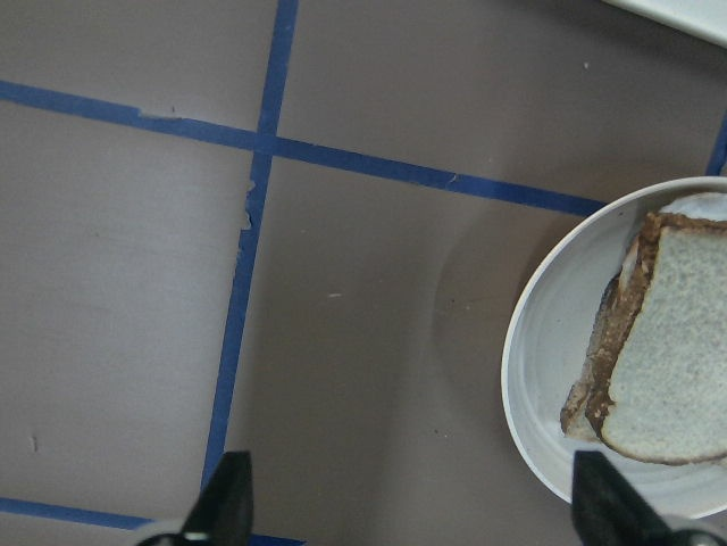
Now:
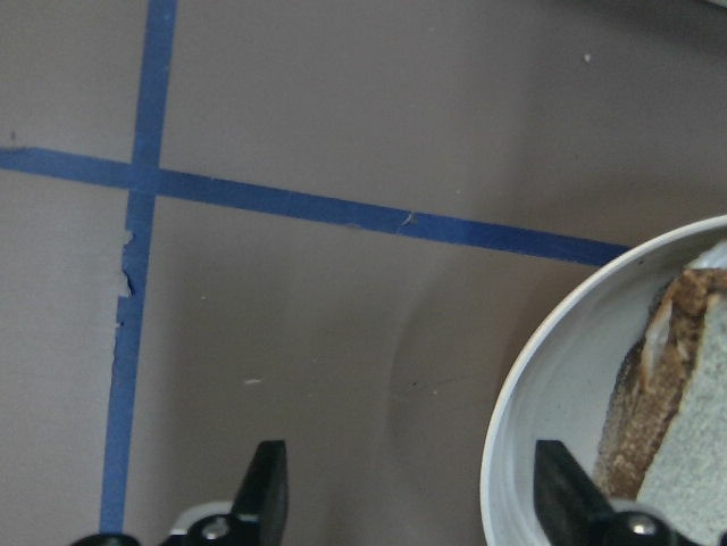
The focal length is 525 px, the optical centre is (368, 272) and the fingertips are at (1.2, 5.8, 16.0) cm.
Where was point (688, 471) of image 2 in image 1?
[648, 356]
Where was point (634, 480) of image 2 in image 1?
[610, 362]
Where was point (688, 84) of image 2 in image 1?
[659, 86]
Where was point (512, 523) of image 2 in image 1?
[521, 404]
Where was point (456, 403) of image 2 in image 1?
[483, 316]
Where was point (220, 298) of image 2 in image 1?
[314, 232]
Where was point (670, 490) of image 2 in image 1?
[635, 371]
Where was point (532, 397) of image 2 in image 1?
[539, 312]
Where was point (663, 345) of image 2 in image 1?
[633, 267]
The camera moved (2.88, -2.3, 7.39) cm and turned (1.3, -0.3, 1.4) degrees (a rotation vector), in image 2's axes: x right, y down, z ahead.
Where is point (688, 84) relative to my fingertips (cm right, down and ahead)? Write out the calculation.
In image 1: (659, 86)
Lens distortion: small
Without the rotation = (659, 86) rotated by (-1.3, 0.3, -1.4) degrees = (656, 92)
Parallax in x = 656 − 688 = -32 px
Pixels from centre = 656 − 368 = 288 px
Depth = (focal length × move right − pixels from centre × move ahead) / parallax = (525 × 2.88 − 288 × 7.39) / (-32) = (1512 − 2128.32) / (-32) = -616.32 / (-32) = 19.3 cm
Right of the camera = (x − centre x) × depth / focal length = (688 − 368) × 19.3 / 525 = 11.8 cm
Down from the camera = (y − centre y) × depth / focal length = (84 − 272) × 19.3 / 525 = -6.9 cm
From the fingertips = (right, down, depth) − fingertips = (11.8, -6.9, 19.3) − (1.2, 5.8, 16.0) = (10.6, -12.7, 3.3) cm
If I closed now, would that point be between the fingertips? no
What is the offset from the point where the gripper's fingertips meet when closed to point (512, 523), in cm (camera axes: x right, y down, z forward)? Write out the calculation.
In image 1: (521, 404)
Lens distortion: small
Without the rotation = (521, 404) rotated by (-1.3, 0.3, -1.4) degrees = (528, 413)
Parallax in y = 413 − 523 = -110 px
Pixels from centre = 413 − 272 = 141 px
Depth = (focal length × move down − pixels from centre × move ahead) / parallax = (525 × (-2.3) − 141 × 7.39) / (-110) = (-1207.5 − 1041.99) / (-110) = -2249.49 / (-110) = 20.4 cm
Right of the camera = (x − centre x) × depth / focal length = (512 − 368) × 20.4 / 525 = 5.6 cm
Down from the camera = (y − centre y) × depth / focal length = (523 − 272) × 20.4 / 525 = 9.8 cm
From the fingertips = (right, down, depth) − fingertips = (5.6, 9.8, 20.4) − (1.2, 5.8, 16.0) = (4.4, 4.0, 4.4) cm
If I closed now, would that point be between the fingertips? no
